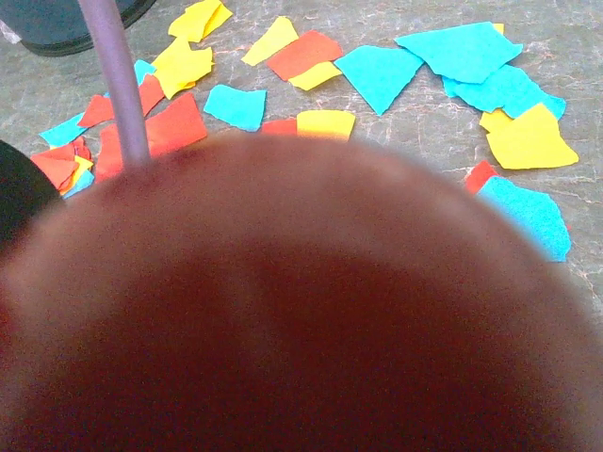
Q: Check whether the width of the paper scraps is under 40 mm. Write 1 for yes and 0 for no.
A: 0
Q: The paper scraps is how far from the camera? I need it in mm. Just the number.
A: 323
